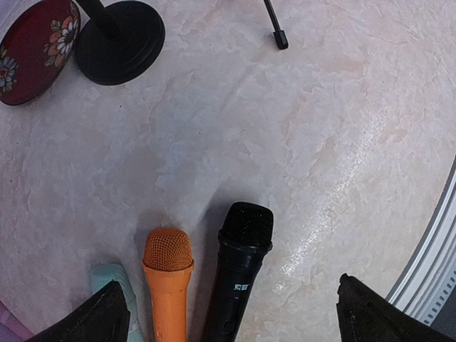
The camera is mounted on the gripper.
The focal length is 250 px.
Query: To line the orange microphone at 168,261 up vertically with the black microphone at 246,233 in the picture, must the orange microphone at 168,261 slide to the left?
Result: No
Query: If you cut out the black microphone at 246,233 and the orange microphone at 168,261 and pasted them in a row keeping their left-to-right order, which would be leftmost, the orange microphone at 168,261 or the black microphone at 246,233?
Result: The orange microphone
